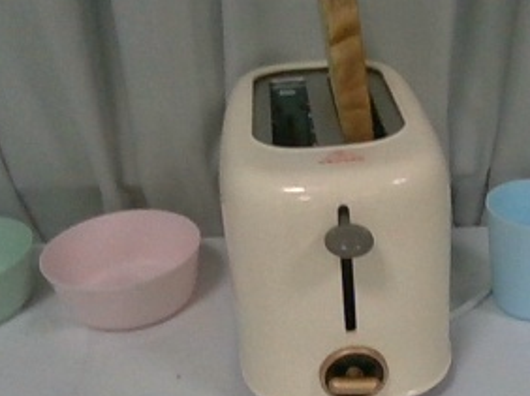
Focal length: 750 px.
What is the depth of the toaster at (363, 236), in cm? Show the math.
True size ≈ 12.6 cm
Edges: (224, 236), (450, 236)
Size in pixels = 450 - 224 = 226 px
Depth = focal length * true size / size in pixels = 750 * 12.6 / 226 = 41.8 cm
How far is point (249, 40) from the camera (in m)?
0.534
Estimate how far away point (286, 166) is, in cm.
39.6
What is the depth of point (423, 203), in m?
0.397
